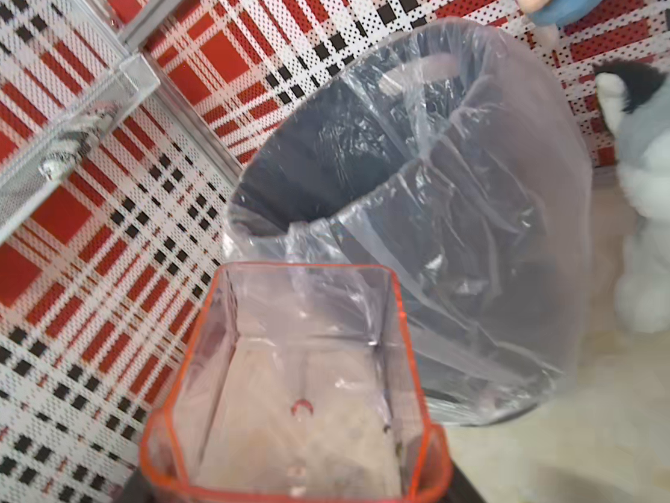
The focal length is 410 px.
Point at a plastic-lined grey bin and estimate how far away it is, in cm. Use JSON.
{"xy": [425, 170], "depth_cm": 21.1}
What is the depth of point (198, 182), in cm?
84.2
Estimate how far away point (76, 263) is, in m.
0.670
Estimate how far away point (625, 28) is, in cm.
41.9
